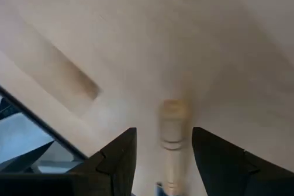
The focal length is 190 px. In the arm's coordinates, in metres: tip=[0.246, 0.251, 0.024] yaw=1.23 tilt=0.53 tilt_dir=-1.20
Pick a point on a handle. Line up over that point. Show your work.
Handle: at (172, 136)
Spot straight below the gripper: (175, 112)
Error right in the picture ≈ 0.001 m
Error up in the picture ≈ -0.022 m
Picture right, in the arm's axes = (cos(yaw), sin(yaw)) = (cos(1.23), sin(1.23)) = (0.334, 0.942)
Picture up, in the arm's axes = (-sin(yaw), cos(yaw)) = (-0.942, 0.334)
Move = error right × picture right + error up × picture up = 0.001 × (0.334, 0.942) + (-0.022) × (-0.942, 0.334) = (0.021, -0.006) m
Goal = tip + move = (0.246, 0.251) + (0.021, -0.006) = (0.267, 0.245) m
Distance to move = √(0.021² + (-0.006)²) = 0.022 m
Lined up to begin with (within 0.02 m)? 0.022 ≥ 0.02, so no
